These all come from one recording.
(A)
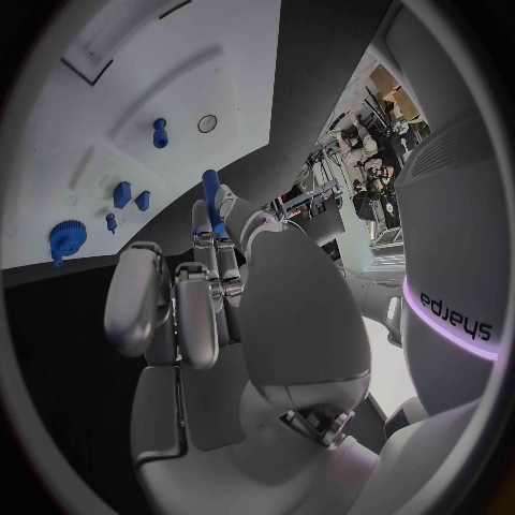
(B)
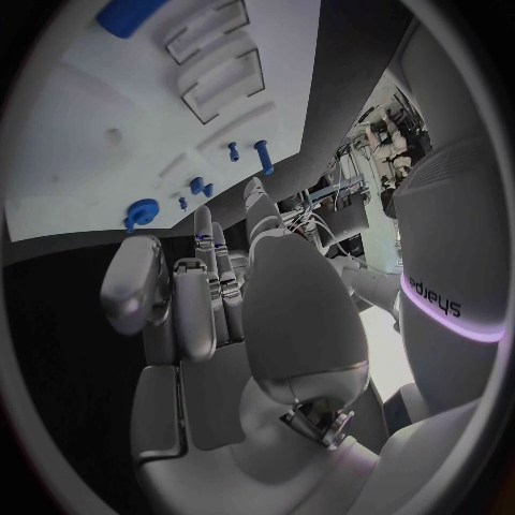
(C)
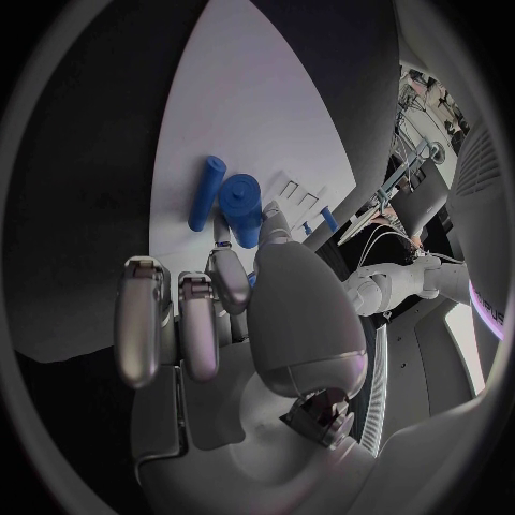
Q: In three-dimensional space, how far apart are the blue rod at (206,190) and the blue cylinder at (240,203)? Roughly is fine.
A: Around 26 millimetres.
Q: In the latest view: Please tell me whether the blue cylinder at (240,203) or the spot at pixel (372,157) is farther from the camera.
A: The spot at pixel (372,157).
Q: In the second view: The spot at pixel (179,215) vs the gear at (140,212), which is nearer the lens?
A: The gear at (140,212).
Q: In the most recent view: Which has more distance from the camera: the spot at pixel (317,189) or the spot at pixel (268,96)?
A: The spot at pixel (317,189).
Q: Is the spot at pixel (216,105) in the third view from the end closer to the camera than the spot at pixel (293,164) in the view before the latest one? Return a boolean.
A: True
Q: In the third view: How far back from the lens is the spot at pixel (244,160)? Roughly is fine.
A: Around 101 millimetres.
